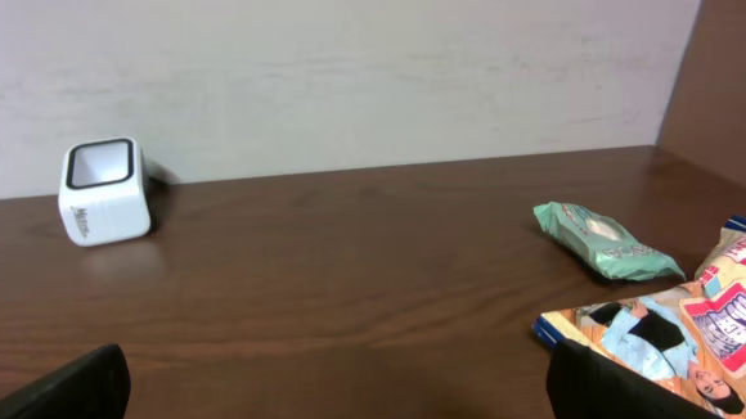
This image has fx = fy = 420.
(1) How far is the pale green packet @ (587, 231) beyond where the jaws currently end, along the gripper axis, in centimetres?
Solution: 28.6 cm
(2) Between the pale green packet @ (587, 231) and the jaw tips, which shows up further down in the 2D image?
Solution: the jaw tips
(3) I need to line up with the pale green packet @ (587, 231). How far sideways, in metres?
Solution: right: 0.241 m
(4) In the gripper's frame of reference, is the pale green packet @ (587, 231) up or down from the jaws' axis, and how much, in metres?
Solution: down: 0.094 m
